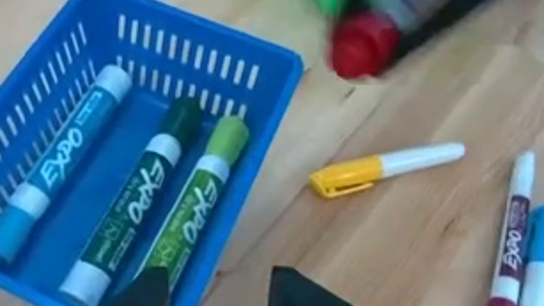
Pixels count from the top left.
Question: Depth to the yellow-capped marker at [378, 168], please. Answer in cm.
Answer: 30.4 centimeters

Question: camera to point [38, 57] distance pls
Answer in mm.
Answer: 246 millimeters

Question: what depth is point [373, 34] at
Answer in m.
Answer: 0.183 meters

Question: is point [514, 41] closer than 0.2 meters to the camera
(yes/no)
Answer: No

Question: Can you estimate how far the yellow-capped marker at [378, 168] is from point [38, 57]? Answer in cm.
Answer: 17.4 centimeters

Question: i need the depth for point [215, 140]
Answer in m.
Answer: 0.283 meters

